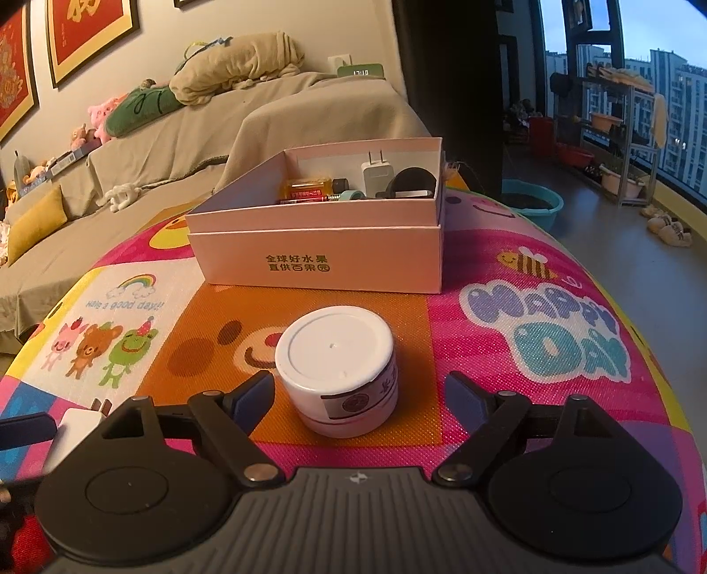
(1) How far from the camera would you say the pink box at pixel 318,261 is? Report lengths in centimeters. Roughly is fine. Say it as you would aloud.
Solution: Twenty-three centimetres
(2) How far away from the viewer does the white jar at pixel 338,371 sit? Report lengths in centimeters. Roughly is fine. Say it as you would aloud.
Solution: Thirteen centimetres
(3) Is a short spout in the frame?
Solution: No
